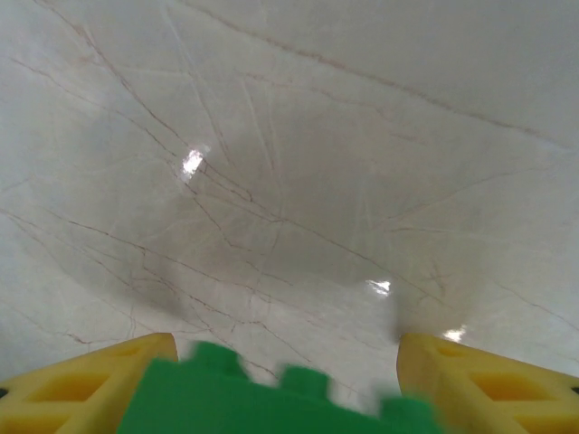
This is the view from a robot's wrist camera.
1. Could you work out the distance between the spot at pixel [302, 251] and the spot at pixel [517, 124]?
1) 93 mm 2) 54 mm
2
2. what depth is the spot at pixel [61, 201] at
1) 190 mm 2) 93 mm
2
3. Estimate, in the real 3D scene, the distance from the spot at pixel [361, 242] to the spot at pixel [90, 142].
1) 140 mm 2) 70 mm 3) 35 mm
2
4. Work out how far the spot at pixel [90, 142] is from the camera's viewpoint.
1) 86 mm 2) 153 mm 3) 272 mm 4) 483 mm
1
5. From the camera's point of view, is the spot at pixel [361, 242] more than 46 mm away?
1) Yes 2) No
1
